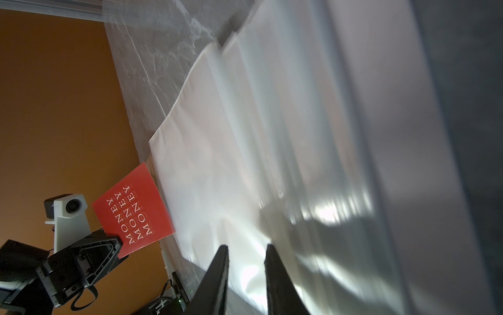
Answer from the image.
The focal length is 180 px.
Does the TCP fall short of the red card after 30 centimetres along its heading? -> Nope
